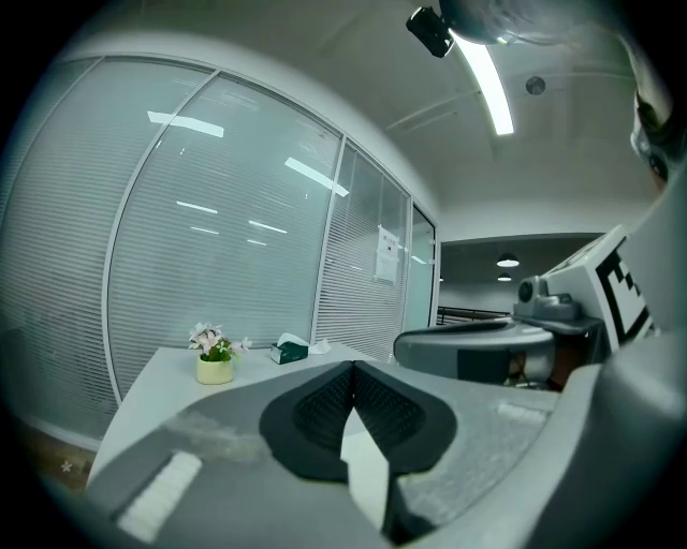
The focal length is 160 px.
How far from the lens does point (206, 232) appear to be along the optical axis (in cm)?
59.0

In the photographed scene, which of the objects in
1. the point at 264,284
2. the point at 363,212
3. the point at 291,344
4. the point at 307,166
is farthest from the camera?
the point at 363,212

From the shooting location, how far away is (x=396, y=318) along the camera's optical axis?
1576mm

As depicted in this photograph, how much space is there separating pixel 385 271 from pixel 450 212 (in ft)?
6.250

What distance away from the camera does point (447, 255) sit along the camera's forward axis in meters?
3.911

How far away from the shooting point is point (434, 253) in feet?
7.638

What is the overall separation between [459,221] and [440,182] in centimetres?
94.7

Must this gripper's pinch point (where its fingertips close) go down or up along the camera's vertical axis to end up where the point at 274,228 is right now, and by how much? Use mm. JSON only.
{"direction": "up", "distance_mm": 310}

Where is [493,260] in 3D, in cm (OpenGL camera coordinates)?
(368.6, 41.8, -324.1)

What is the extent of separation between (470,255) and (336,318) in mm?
4178

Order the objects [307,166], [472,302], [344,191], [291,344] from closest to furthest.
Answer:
[291,344]
[307,166]
[344,191]
[472,302]

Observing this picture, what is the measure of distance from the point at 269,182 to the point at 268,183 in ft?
0.033

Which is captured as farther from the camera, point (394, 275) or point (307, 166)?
point (394, 275)

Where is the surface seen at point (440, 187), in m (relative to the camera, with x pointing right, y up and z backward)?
(1.729, 1.650, -2.510)

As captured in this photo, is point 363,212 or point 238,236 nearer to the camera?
point 238,236

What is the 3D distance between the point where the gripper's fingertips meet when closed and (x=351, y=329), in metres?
1.110

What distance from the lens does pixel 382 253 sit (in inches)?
55.30

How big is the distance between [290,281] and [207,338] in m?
0.515

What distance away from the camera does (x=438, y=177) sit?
8.353 ft

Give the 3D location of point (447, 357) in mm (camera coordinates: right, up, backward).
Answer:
(63, -51, -85)

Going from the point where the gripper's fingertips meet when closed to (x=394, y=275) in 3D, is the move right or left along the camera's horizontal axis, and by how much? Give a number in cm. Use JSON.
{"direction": "right", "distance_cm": 45.8}

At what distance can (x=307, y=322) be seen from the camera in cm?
94.0

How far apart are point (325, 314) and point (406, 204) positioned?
156.5 centimetres

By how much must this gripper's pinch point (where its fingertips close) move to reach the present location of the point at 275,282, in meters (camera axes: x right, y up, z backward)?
(-0.385, 0.021, -0.706)

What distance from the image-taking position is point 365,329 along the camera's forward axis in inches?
49.89

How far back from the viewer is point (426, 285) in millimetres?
2110
